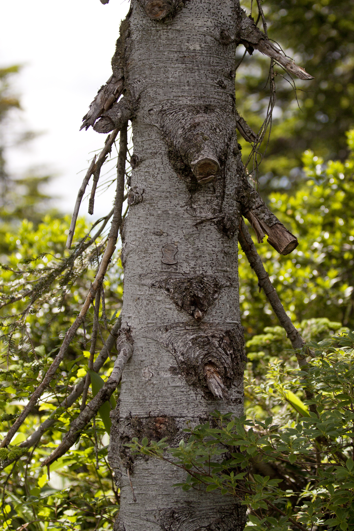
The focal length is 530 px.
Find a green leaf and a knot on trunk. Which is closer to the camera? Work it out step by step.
Green leaf: at (106, 404), depth ≈ 114.7 cm
Knot on trunk: at (206, 354), depth ≈ 96.2 cm
Depths: 96.2 < 114.7
Closer to the camera: knot on trunk
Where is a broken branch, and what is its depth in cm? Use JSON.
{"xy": [75, 390], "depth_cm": 122.6}
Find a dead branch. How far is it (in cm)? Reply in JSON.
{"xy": [97, 400], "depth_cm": 102.3}
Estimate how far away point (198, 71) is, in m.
1.063
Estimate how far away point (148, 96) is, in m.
1.063
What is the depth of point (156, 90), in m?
1.060
